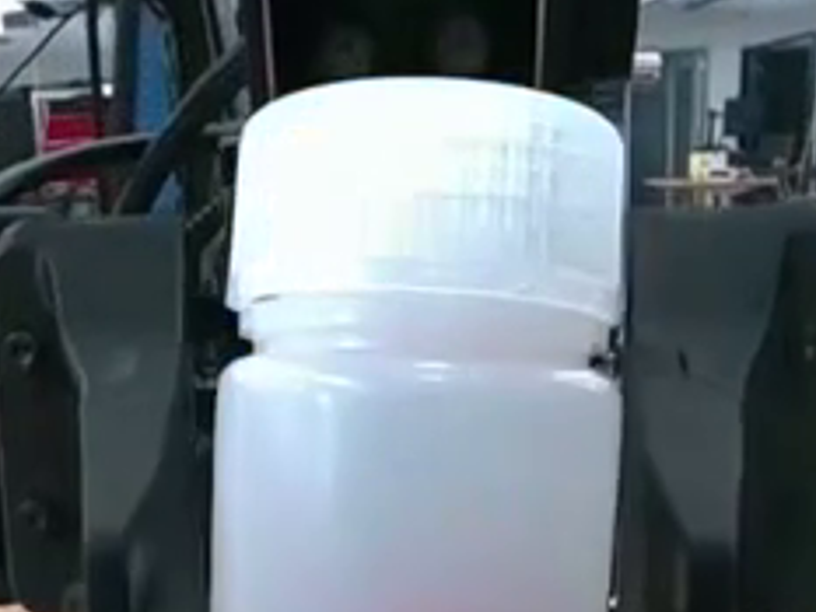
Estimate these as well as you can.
**Check whether the width of the white cap located at x=425, y=187 is under 3 centimetres.
[A] Yes [B] No**
A

**Compute the real length of the white cap located at x=425, y=187. A rough figure will do.**
3 centimetres

**Depth to the bottle located at x=425, y=285, please.
[A] 12 centimetres [B] 8 centimetres [C] 17 centimetres [D] 25 centimetres**
B

